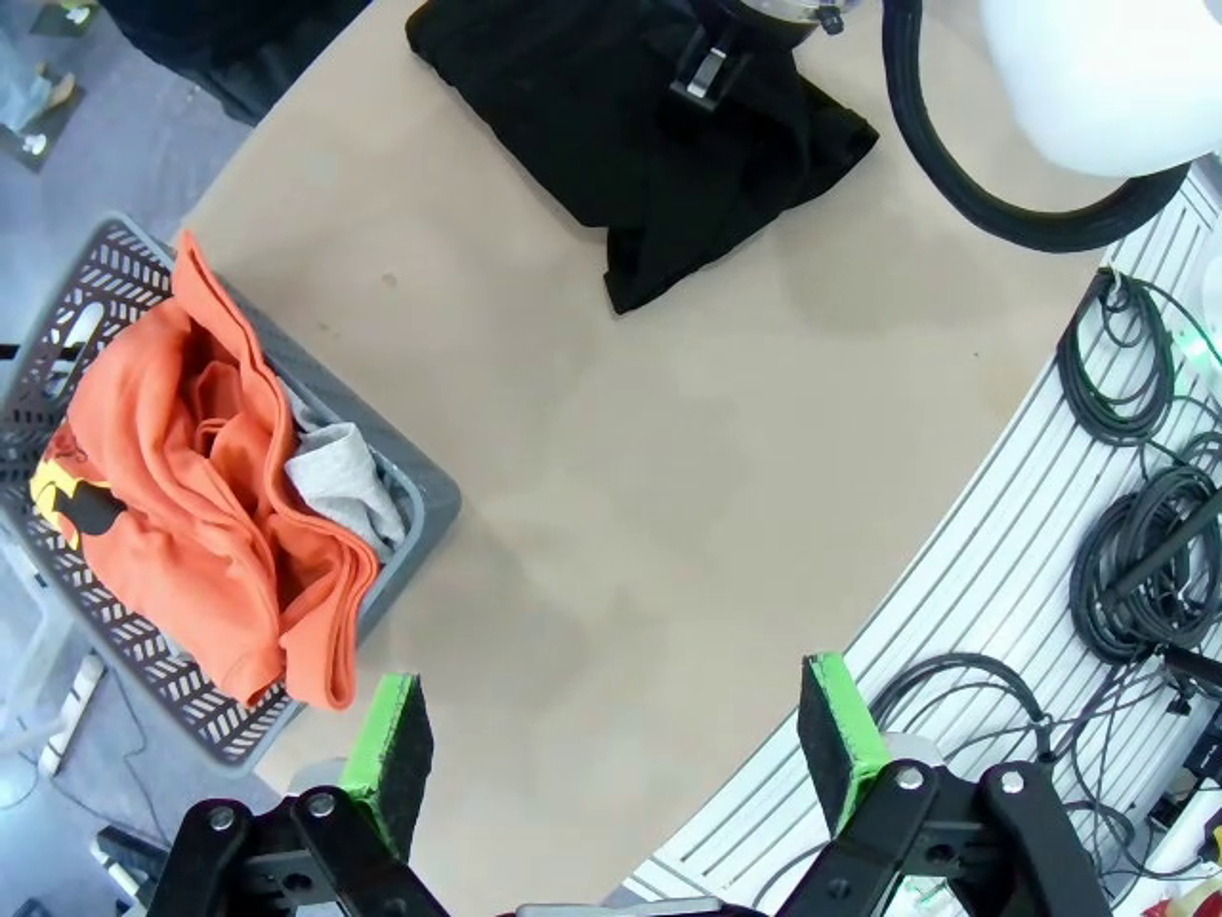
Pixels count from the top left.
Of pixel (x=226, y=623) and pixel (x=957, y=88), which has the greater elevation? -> pixel (x=226, y=623)
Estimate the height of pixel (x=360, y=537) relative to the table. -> 11.9 cm
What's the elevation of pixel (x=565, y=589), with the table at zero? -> 0.0 cm
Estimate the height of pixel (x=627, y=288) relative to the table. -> 1.7 cm
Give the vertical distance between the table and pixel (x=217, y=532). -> 13.7 cm
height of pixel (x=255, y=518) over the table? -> 11.7 cm
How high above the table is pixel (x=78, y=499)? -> 12.5 cm
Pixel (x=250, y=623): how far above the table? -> 14.6 cm
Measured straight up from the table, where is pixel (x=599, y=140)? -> 4.0 cm
